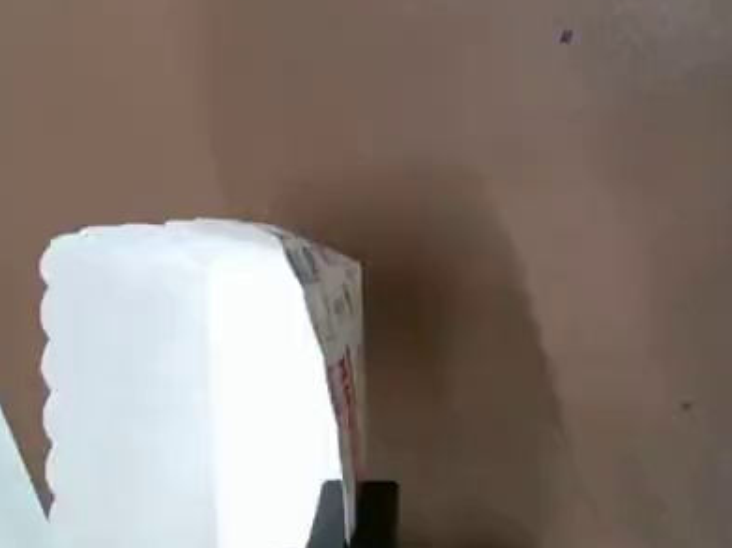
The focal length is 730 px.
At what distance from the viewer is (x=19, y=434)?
349mm

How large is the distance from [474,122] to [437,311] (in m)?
0.06

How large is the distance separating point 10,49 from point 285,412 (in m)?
0.18

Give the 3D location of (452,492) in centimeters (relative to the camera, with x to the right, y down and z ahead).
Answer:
(2.8, 7.1, 23.4)

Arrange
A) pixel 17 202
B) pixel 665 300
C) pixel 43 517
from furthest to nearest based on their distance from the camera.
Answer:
pixel 43 517
pixel 17 202
pixel 665 300

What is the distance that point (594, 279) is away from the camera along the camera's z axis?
0.19m

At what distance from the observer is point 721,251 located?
0.565ft

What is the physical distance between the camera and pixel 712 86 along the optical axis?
0.16m

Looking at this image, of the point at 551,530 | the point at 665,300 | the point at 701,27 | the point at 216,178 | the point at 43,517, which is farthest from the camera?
the point at 43,517

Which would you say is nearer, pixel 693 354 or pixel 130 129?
pixel 693 354

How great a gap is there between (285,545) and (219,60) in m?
0.14

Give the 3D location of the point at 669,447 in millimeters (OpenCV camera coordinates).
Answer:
(83, 47, 194)

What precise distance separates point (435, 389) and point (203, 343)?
73 millimetres

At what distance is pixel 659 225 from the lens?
177 mm

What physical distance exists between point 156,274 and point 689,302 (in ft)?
0.44

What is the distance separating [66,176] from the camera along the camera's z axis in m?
0.28

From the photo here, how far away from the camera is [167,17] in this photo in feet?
0.76

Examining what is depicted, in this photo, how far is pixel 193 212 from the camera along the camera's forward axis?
0.827ft

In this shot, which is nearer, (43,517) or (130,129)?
(130,129)

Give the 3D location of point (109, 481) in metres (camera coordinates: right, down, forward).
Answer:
(-0.068, 0.055, 0.197)

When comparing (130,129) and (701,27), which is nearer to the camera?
(701,27)

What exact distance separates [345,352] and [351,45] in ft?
0.31

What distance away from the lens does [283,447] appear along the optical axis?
191mm
